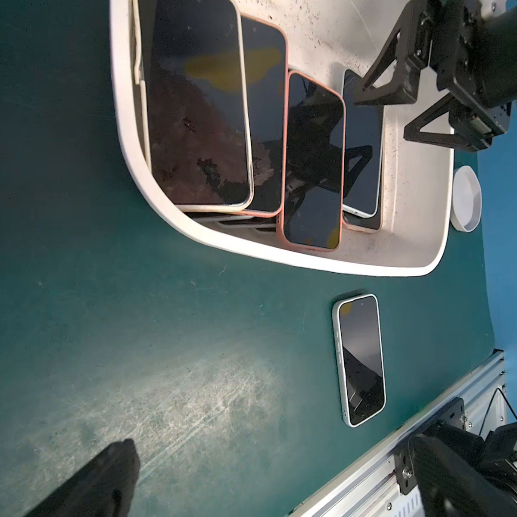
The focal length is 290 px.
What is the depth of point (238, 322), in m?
0.274
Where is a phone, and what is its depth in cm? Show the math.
Position in the image: (356, 316)
Edge pixels: (354, 297), (365, 421)
Apparent size = sqrt((365 - 354)**2 + (421 - 297)**2) = 124 px
Physical size ~ 15.0 cm
Distance = focal length * physical size / apparent size = 290 * 15.0 / 124 = 35.1 cm
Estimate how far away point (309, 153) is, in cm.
27.0
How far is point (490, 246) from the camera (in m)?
0.599
